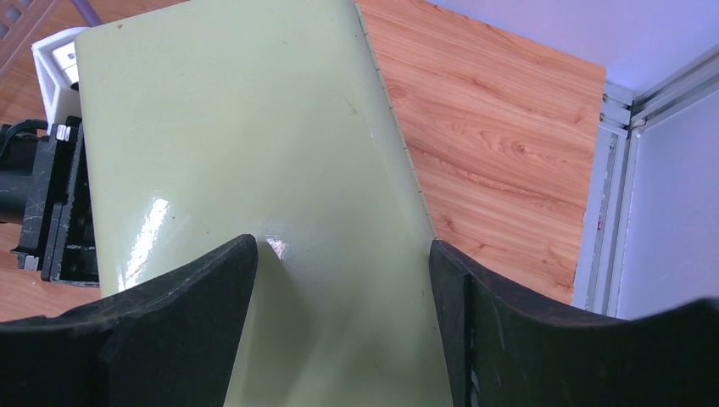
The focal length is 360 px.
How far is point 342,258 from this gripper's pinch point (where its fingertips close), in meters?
0.007

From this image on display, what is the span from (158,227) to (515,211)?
1.105ft

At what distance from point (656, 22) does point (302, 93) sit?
0.422m

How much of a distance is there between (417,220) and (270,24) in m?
0.121

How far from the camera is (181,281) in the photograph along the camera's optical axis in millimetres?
95

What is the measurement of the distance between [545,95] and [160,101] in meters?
0.413

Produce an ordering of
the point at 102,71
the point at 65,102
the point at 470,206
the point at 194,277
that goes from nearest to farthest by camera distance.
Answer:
the point at 194,277
the point at 102,71
the point at 65,102
the point at 470,206

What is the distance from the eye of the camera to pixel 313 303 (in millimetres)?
149

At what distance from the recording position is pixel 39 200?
0.209 metres

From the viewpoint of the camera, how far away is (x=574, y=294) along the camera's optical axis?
0.377 meters

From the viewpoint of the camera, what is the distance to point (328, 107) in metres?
0.169

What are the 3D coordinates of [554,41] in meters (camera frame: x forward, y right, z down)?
(0.439, 0.243, -0.194)

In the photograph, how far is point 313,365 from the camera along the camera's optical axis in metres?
0.144

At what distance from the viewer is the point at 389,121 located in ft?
0.553

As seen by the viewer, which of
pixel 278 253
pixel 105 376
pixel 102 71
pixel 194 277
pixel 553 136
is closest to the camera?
pixel 105 376

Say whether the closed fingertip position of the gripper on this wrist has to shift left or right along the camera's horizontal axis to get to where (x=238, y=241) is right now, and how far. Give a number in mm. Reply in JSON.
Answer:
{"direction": "left", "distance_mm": 38}

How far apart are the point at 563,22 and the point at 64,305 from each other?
1.899ft

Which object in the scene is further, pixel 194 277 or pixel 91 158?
pixel 91 158

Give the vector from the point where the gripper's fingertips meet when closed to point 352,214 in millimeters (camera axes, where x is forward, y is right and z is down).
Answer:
(8, 4, -12)

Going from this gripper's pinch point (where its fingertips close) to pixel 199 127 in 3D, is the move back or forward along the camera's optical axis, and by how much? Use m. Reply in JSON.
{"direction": "forward", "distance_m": 0.021}

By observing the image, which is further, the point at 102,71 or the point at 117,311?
the point at 102,71

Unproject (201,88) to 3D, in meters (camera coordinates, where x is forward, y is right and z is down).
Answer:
(0.175, -0.074, -0.054)

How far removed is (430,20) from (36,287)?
0.486 metres

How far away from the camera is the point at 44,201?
0.208 meters

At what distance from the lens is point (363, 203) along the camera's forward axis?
15.9cm

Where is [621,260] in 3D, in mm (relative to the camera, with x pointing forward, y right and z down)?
(426, 315, 70)
